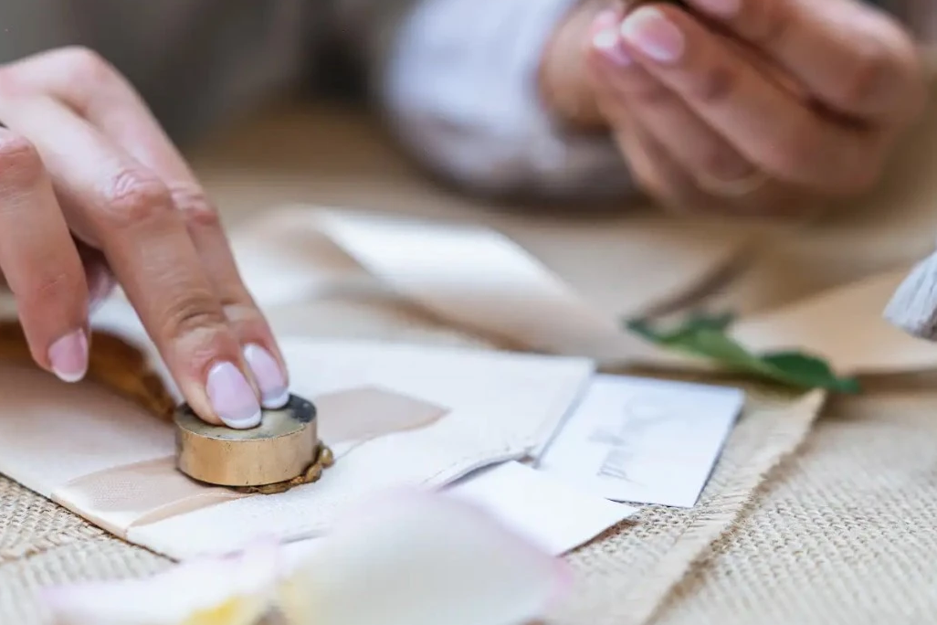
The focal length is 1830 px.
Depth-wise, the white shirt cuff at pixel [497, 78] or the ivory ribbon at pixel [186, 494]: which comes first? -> The ivory ribbon.
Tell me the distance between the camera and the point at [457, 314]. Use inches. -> 15.4 in.
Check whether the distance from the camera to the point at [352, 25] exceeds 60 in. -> No.
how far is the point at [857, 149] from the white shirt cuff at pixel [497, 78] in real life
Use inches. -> 5.0 in.
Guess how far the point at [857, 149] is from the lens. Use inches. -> 16.2 in.
